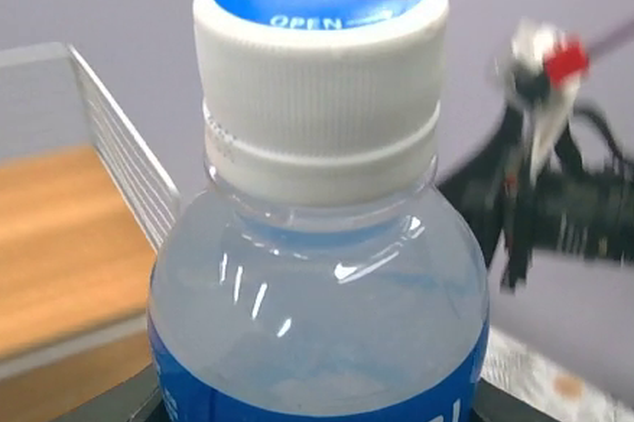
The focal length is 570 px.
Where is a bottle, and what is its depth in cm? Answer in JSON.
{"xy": [319, 298], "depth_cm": 7.8}
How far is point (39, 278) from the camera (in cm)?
30.9
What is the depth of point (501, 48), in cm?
69.8
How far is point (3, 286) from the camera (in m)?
0.303
